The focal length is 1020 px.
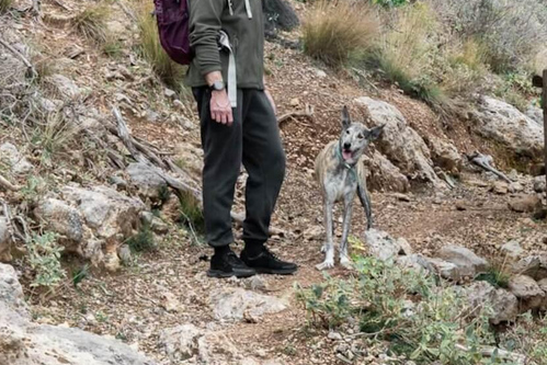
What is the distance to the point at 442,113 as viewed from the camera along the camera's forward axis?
1101 cm

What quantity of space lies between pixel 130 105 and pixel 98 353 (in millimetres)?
4727

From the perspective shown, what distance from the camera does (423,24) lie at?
12212 millimetres

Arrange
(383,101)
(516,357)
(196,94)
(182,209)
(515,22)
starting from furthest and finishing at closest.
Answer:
1. (515,22)
2. (383,101)
3. (182,209)
4. (196,94)
5. (516,357)

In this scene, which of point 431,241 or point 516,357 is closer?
point 516,357

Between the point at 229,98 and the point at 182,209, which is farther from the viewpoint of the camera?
the point at 182,209

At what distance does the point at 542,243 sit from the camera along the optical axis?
7.78 meters

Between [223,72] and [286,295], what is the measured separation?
131 cm

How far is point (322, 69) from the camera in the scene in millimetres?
10585

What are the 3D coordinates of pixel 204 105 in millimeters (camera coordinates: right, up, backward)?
(-394, 439, -5843)

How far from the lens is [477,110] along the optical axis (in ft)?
37.1

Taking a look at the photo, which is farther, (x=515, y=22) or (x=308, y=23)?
(x=515, y=22)

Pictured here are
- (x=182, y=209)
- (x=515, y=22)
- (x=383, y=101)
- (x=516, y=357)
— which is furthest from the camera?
(x=515, y=22)

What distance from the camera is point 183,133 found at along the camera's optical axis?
8.39 metres

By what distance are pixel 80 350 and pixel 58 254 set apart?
6.08 ft

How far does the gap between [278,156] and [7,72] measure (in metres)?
2.08

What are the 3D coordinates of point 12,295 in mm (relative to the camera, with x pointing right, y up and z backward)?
(-1131, -489, -4505)

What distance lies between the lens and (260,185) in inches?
244

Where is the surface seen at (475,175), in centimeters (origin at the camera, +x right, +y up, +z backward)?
(207, 7, -1040)

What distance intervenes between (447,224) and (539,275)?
125 cm

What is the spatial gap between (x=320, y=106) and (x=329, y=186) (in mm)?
3002

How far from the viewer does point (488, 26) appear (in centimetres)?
1324

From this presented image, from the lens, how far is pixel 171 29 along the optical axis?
578 cm
